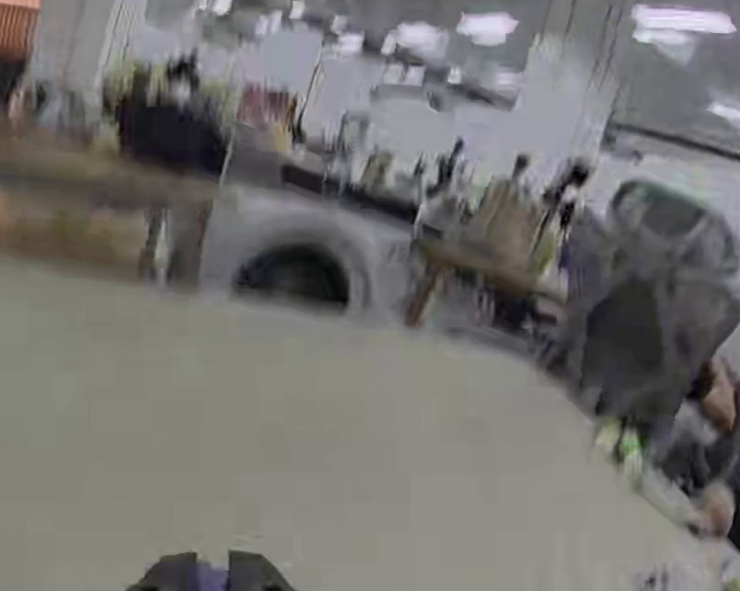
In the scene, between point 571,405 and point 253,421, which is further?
point 571,405

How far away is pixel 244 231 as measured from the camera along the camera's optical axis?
1349 millimetres

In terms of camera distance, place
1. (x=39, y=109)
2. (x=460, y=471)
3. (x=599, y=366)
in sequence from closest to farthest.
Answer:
(x=460, y=471) < (x=39, y=109) < (x=599, y=366)

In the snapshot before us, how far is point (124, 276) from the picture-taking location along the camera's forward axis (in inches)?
36.99

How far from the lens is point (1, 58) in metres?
1.050

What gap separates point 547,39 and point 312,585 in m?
7.646

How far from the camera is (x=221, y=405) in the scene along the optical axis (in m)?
0.638

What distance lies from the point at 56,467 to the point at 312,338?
62.5 cm

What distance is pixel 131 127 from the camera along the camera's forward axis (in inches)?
45.63

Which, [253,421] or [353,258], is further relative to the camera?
[353,258]

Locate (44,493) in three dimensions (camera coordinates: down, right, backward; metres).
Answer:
(0.174, -0.271, -0.366)

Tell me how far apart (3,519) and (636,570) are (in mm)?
801

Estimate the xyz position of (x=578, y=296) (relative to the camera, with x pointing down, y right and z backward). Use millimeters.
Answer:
(-4, 603, -1466)

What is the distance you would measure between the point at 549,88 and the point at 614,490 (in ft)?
22.057

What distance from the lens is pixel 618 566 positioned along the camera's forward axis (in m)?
0.651

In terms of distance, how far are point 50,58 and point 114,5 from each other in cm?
95.6

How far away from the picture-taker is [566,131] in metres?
6.671

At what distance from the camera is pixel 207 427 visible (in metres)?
0.579

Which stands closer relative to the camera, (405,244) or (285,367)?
(285,367)

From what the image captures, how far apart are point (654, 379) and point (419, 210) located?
2.748 ft

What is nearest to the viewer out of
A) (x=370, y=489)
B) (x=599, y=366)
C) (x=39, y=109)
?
(x=370, y=489)

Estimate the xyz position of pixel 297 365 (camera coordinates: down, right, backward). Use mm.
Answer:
(115, -117, -853)

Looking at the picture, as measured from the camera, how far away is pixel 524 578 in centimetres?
55.3
